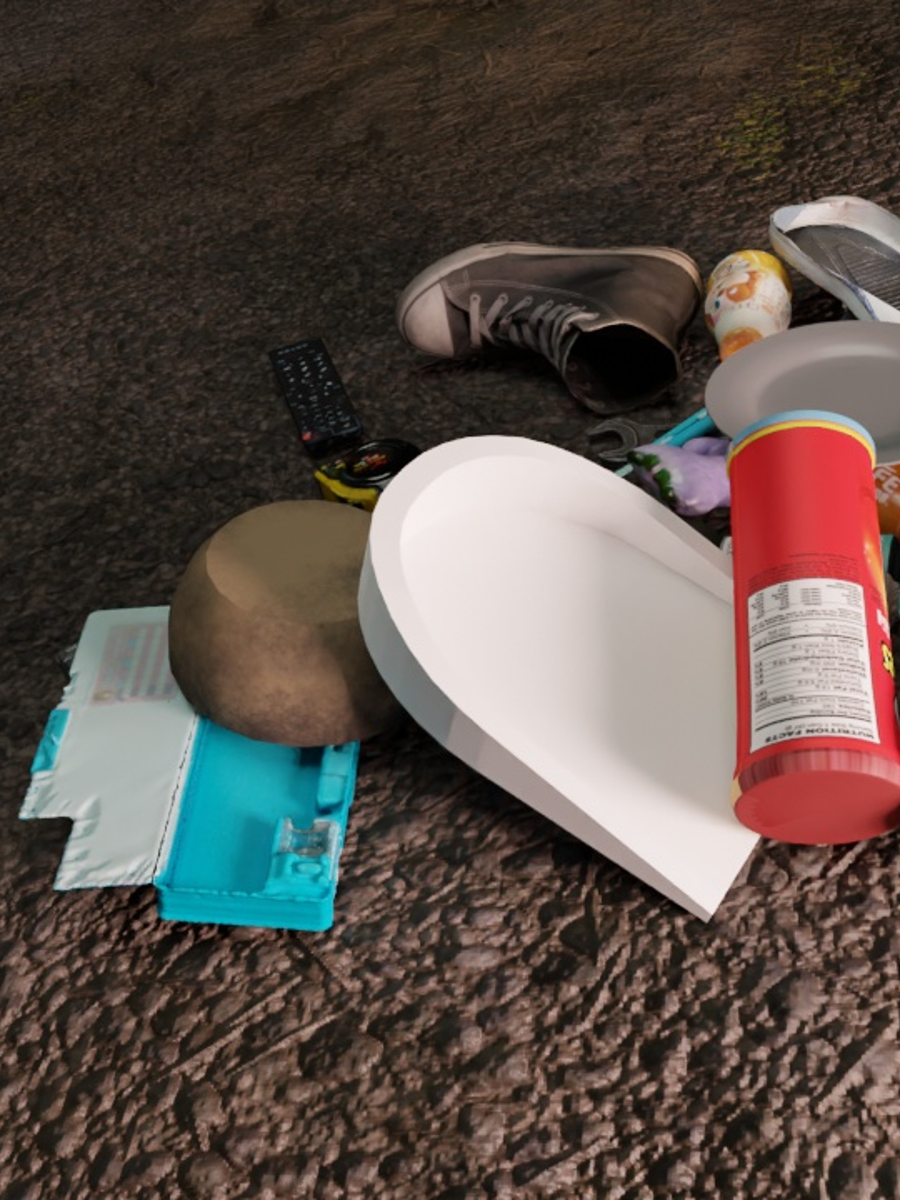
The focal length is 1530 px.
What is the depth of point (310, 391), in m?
1.181
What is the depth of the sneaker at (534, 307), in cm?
113.5
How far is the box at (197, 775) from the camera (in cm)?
85.8
